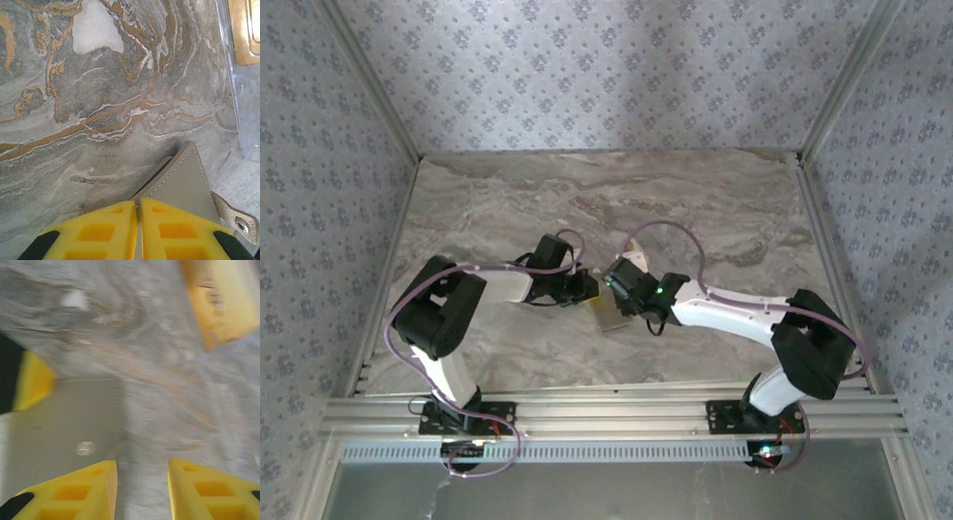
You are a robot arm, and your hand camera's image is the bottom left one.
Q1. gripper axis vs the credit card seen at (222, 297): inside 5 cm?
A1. no

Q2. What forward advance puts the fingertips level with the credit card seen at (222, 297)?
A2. About 8.4 cm, forward only.

